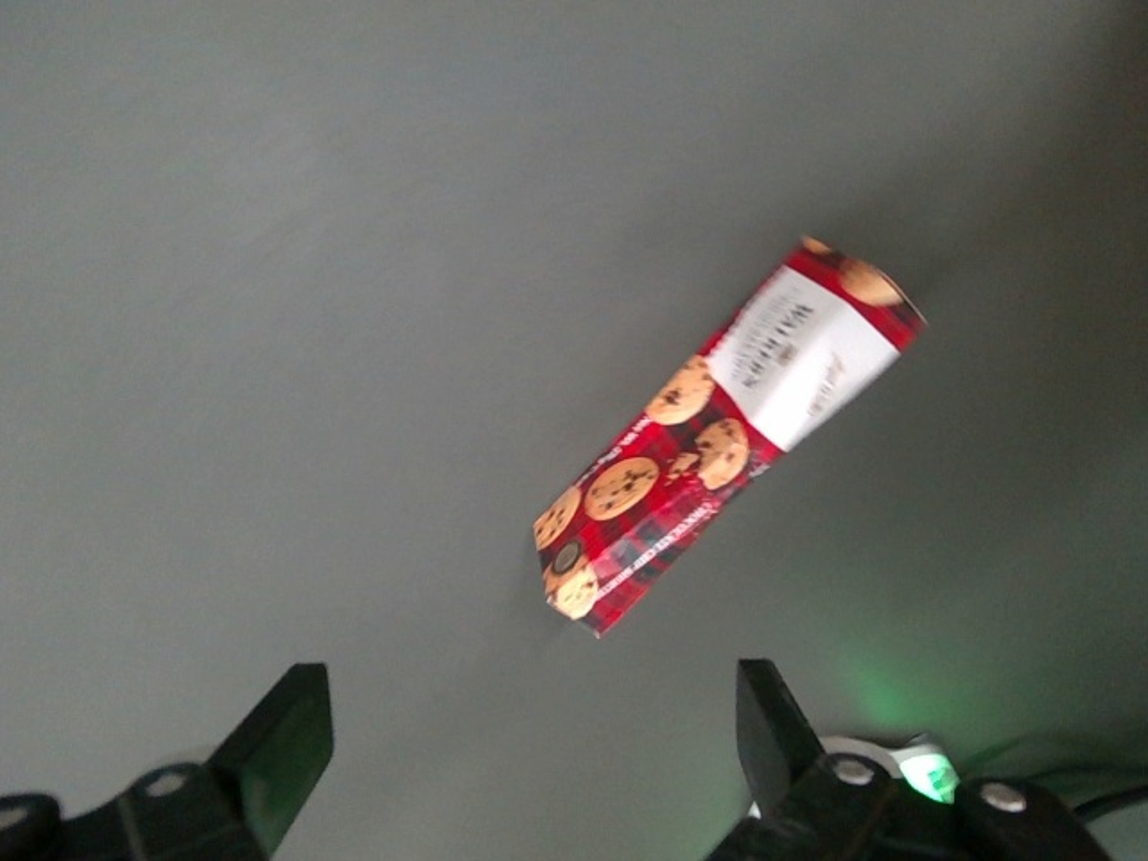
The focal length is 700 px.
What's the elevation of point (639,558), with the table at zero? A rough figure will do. 93 mm
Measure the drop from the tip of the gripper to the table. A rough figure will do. 259 mm
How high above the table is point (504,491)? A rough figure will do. 0 mm
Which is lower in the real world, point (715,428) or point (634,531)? point (715,428)
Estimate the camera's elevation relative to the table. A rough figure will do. 391 mm
